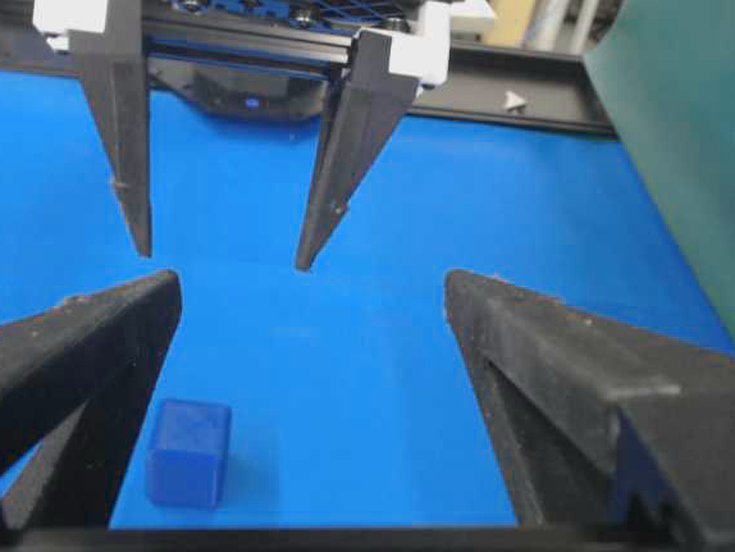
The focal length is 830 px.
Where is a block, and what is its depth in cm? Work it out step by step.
Position in the image: (190, 452)
Edge pixels: (180, 507), (194, 400)
Size in pixels = √((194 - 180)² + (507 - 400)²) = 108 px
True size ≈ 5.5 cm
Distance = focal length · true size / size in pixels = 830 · 5.5 / 108 = 42.3 cm
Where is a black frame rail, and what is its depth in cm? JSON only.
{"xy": [560, 112], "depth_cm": 85.8}
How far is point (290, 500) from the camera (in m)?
0.445
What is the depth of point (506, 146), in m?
0.782
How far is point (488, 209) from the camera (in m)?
0.693
